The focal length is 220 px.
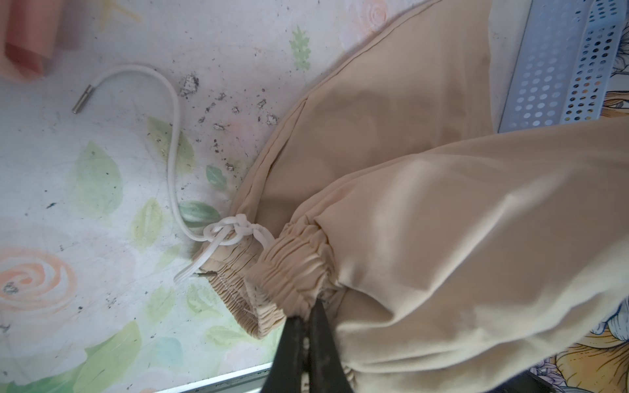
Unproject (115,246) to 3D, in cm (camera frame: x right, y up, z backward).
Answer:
(-14.1, -3.9, -16.2)

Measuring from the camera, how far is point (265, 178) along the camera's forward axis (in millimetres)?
202

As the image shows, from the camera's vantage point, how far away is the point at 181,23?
0.532ft

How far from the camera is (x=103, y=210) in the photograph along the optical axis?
0.512ft

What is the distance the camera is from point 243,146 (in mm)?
197

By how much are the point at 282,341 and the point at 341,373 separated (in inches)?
0.81

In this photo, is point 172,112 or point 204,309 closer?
point 172,112

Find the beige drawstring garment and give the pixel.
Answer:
(442, 204)

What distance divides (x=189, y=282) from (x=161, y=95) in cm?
14.3

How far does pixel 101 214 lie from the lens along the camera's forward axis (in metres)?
0.156

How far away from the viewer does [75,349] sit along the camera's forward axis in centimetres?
16.0

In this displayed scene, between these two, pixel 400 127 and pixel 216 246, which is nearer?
pixel 216 246

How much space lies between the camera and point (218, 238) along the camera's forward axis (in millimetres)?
165

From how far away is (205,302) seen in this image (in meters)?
0.201

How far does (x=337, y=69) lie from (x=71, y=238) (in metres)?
0.255

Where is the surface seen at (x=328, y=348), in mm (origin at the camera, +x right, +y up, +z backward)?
(7, -45, -67)

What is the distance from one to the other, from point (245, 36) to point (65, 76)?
123mm

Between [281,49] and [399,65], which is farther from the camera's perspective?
[399,65]
